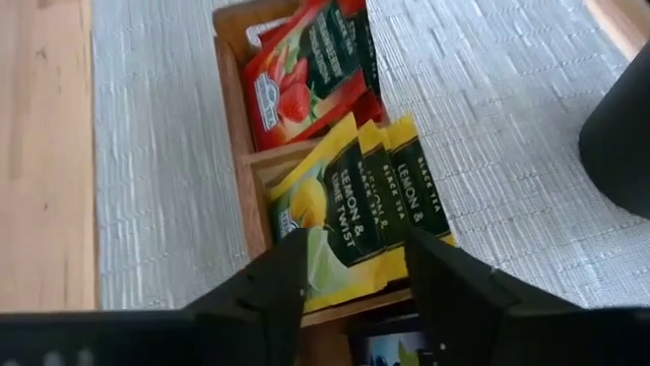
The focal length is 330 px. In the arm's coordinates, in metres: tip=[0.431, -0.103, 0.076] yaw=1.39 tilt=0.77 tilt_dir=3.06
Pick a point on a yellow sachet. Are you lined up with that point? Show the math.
Yellow sachet: at (335, 220)
Where the gripper would land if lowered straight down: (362, 253)
Offset right in the image ≈ -0.011 m
Offset up in the image ≈ 0.015 m
Image right, in the arm's axes = (cos(yaw), sin(yaw)) = (cos(1.39), sin(1.39)) = (0.180, 0.984)
Image up, in the arm's axes = (-sin(yaw), cos(yaw)) = (-0.984, 0.180)
Move = offset right * image right + offset up * image up = -0.011 * (0.180, 0.984) + 0.015 * (-0.984, 0.180) = (-0.017, -0.008) m
New position = tip + move = (0.431, -0.103) + (-0.017, -0.008) = (0.414, -0.111) m
Distance to move = sqrt((-0.017)^2 + (-0.008)^2) = 0.019 m
Lined up (within 0.02 m)? 0.019 < 0.02, so yes
